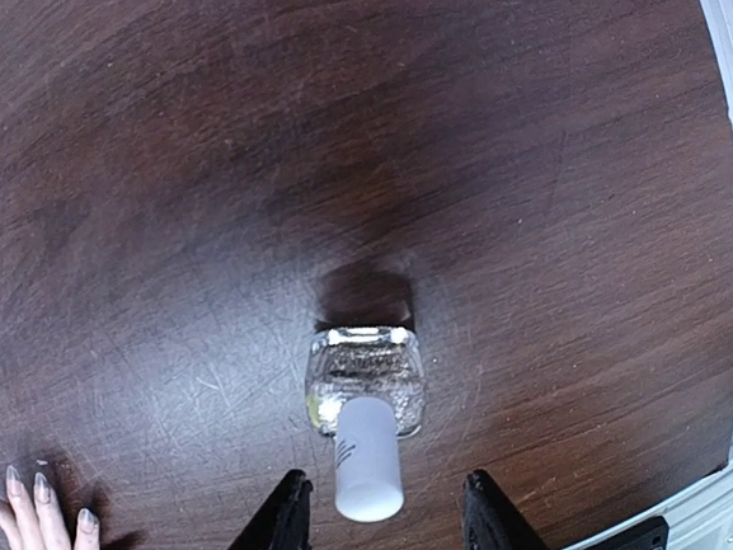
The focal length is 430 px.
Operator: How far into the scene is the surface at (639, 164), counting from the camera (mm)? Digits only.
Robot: 126
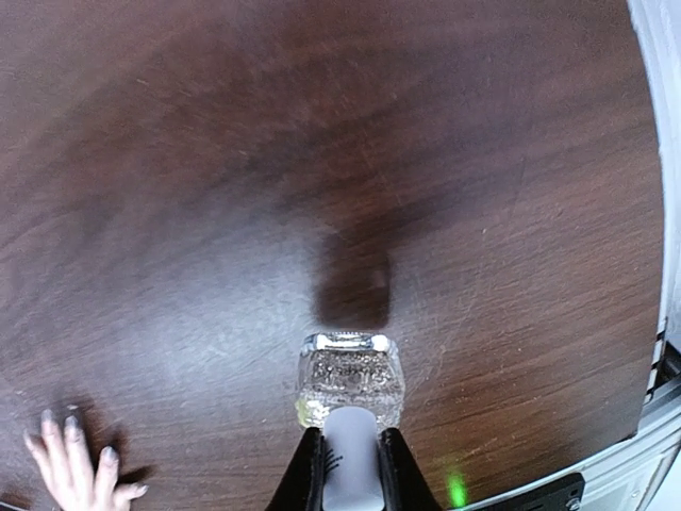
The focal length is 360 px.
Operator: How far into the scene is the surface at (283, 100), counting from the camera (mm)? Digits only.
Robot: 117
